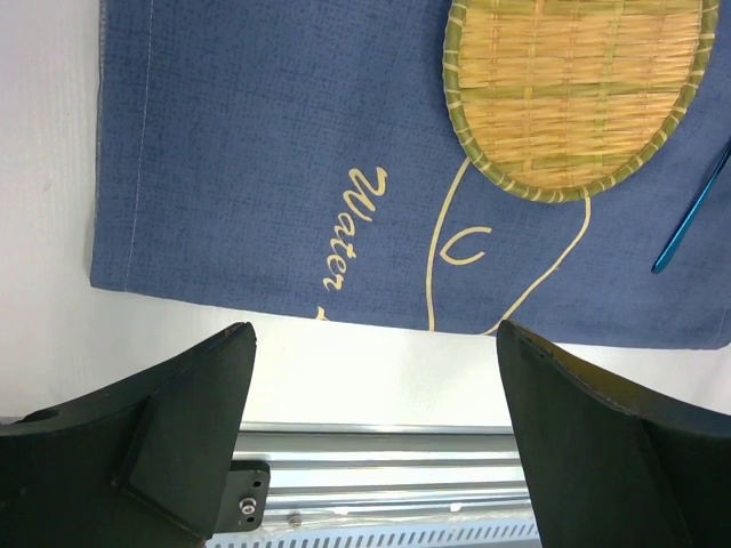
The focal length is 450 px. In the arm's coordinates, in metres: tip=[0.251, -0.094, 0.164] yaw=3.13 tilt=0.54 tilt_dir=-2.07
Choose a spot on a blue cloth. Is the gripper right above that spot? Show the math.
Blue cloth: pixel (249, 111)
Where the gripper would land: (312, 217)
Gap right in the image ≈ -0.032 m
Gap up in the image ≈ 0.064 m
Image right, in the arm's axes = (cos(yaw), sin(yaw)) = (cos(3.13), sin(3.13)) = (-1.000, 0.012)
Image up, in the arm's axes = (-sin(yaw), cos(yaw)) = (-0.012, -1.000)
Move = gap right × image right + gap up × image up = -0.032 × (-1.000, 0.012) + 0.064 × (-0.012, -1.000) = (0.031, -0.064) m
New position = tip + move = (0.251, -0.094) + (0.031, -0.064) = (0.282, -0.158) m
Distance to move = √(0.031² + (-0.064)²) = 0.071 m
Lined up (within 0.02 m)? 0.071 ≥ 0.02, so no
